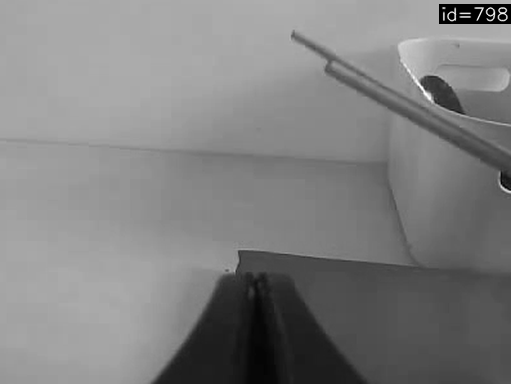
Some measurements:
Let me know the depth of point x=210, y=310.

Point x=210, y=310 sits about 0.100 metres away.

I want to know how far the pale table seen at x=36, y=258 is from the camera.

It's about 0.506 metres away.

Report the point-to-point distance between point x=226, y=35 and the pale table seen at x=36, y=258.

About 0.283 metres.

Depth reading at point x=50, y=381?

Looks like 0.395 metres.

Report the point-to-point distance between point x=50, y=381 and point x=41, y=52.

That's roughly 0.371 metres.

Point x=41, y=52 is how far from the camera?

0.644 metres, roughly.

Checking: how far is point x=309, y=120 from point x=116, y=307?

Estimated: 0.311 metres.

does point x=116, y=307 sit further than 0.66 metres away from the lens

No

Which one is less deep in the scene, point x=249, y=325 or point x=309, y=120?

The nearer one is point x=249, y=325.

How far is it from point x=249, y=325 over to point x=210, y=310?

About 0.007 metres, straight-line.

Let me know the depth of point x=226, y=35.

Somewhere near 0.630 metres.

